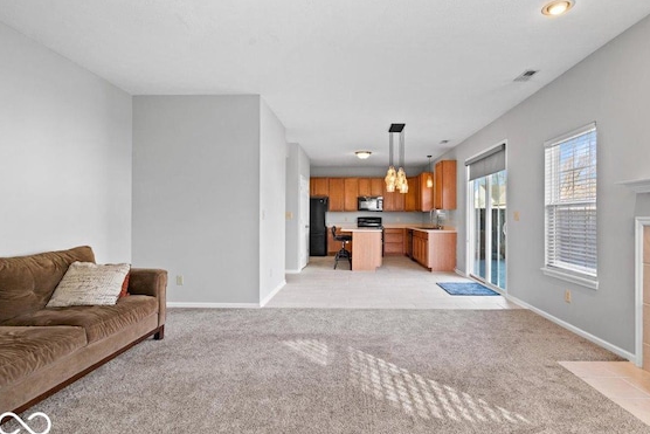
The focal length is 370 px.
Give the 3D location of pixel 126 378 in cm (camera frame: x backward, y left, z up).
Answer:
(-269, 140, -115)

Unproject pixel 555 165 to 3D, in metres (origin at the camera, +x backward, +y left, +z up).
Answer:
(-3.95, -2.55, 0.57)

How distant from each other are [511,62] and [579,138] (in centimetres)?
101

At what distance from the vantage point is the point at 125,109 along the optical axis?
4.70 metres

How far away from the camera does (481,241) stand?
652 cm

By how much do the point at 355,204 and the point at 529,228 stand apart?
6.53 meters

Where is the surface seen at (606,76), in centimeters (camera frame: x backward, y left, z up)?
(-310, -245, 122)

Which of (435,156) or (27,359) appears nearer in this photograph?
(27,359)

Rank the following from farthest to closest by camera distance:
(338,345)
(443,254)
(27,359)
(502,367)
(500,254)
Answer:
(443,254)
(500,254)
(338,345)
(502,367)
(27,359)

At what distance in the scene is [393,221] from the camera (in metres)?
11.0

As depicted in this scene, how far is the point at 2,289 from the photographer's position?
276cm

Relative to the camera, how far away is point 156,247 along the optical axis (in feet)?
15.7

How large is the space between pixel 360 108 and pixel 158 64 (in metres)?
2.56

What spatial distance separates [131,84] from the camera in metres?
4.45

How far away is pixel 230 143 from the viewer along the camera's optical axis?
472cm

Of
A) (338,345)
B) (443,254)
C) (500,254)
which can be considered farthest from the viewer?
(443,254)

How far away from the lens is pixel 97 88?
165 inches

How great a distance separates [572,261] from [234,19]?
154 inches

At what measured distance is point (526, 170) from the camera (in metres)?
4.56

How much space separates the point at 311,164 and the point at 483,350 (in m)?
8.27

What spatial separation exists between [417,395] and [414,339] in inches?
43.5

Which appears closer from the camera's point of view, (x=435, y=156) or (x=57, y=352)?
(x=57, y=352)
